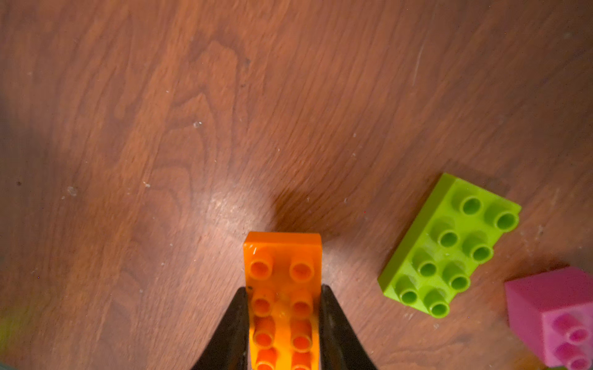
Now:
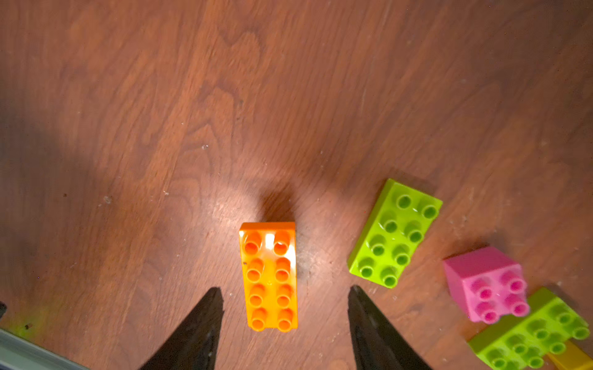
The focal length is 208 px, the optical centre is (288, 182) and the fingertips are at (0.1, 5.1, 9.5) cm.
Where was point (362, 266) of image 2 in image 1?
[403, 289]
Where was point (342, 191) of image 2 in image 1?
[379, 188]
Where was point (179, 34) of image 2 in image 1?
out of view
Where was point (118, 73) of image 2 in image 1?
[80, 18]
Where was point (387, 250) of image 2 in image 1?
[438, 269]
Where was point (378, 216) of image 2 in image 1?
[429, 223]
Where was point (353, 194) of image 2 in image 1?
[393, 192]
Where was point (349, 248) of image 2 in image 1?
[382, 262]
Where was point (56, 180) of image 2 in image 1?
[6, 164]
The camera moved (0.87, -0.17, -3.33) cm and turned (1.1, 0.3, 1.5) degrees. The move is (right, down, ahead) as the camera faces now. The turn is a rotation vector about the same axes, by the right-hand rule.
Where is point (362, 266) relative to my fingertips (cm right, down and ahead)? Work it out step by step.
Same point in image 1: (403, 289)
Lens distortion: small
Corrected for the turn = (403, 289) rotated by (-1.1, -0.3, -1.5) degrees = (406, 291)
Disparity in x = 406 - 362 = 44 px
Pixels from centre = 406 - 288 = 118 px
Depth = (focal length * move right - pixels from centre * move ahead) / disparity = (208 * 0.87 - 118 * (-3.33)) / 44 = (180.96 - (-392.94)) / 44 = 573.9 / 44 = 13.0 cm
Right of the camera: about 4.6 cm
Down from the camera: about 4.9 cm
From the fingertips = (right, down, depth) - fingertips = (4.6, 4.9, 13.0) - (0.1, 5.1, 9.5) = (4.5, -0.2, 3.5) cm
Would closing now pinch that exact spot? no
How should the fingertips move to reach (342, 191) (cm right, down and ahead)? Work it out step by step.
Same point in image 1: (379, 188)
Lens distortion: small
Corrected for the turn = (379, 188) rotated by (-1.1, -0.3, -1.5) degrees = (378, 190)
Disparity in x = 378 - 342 = 36 px
Pixels from centre = 378 - 288 = 90 px
Depth = (focal length * move right - pixels from centre * move ahead) / disparity = (208 * 0.87 - 90 * (-3.33)) / 36 = (180.96 - (-299.7)) / 36 = 480.66 / 36 = 13.4 cm
Right of the camera = (x - centre x) * depth / focal length = (342 - 288) * 13.4 / 208 = 3.5 cm
Down from the camera = (y - centre y) * depth / focal length = (191 - 182) * 13.4 / 208 = 0.6 cm
From the fingertips = (right, down, depth) - fingertips = (3.5, 0.6, 13.4) - (0.1, 5.1, 9.5) = (3.4, -4.5, 3.9) cm
Would closing now pinch that exact spot? no
